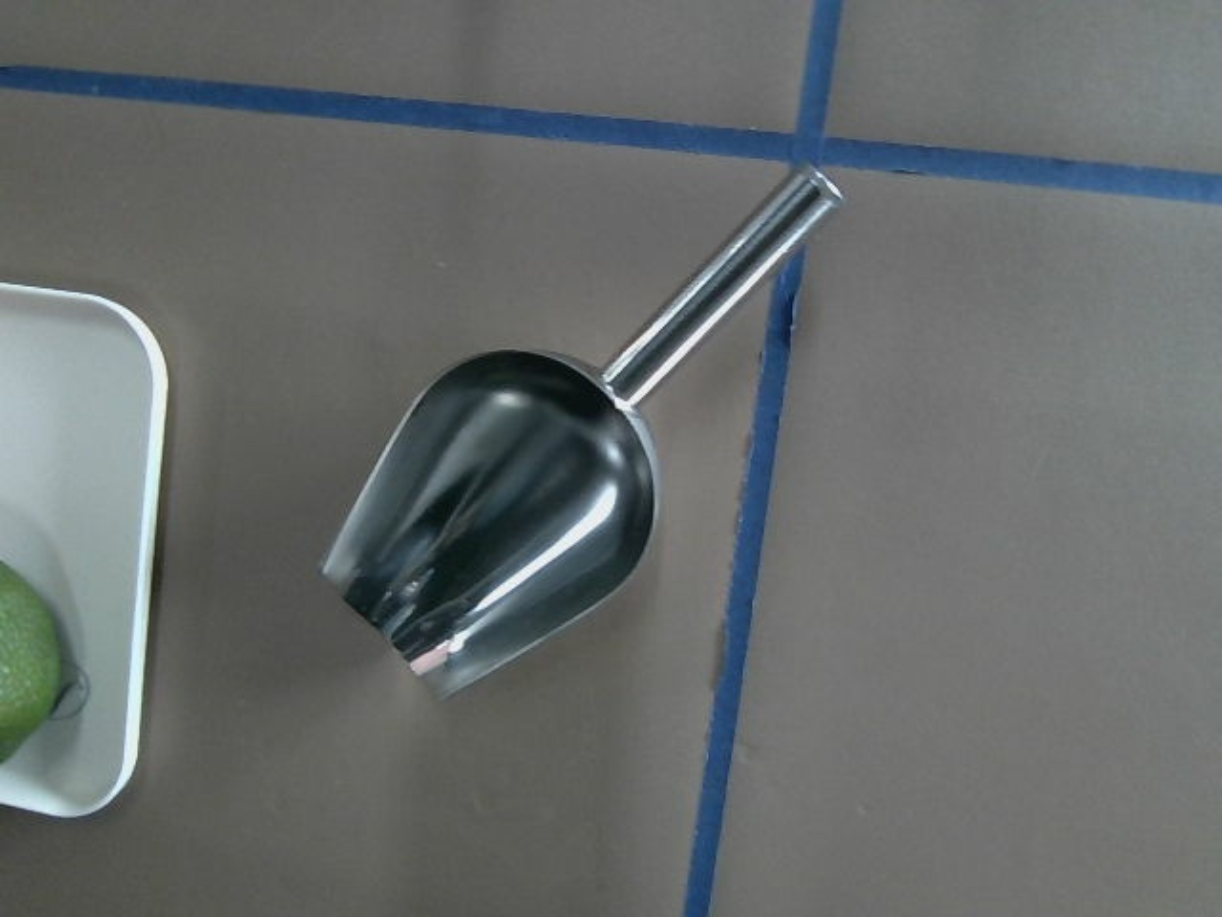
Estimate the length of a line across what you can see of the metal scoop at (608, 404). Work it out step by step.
Physical span ≈ 23.3 cm
Opposite edges: (380, 627), (833, 186)
Span in the image = √((833 − 380)² + (627 − 186)²) = 632 px
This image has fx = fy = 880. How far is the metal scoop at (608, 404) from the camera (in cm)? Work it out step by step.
Depth = focal length × physical span / span in the image = 880 × 23.3 / 632 = 32.4 cm
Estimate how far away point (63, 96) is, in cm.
36.4
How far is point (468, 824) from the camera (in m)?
0.365
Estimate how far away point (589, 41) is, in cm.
33.1
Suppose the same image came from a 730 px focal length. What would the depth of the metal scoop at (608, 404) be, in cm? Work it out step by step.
Depth = focal length × physical span / span in the image = 730 × 23.3 / 632 = 26.9 cm
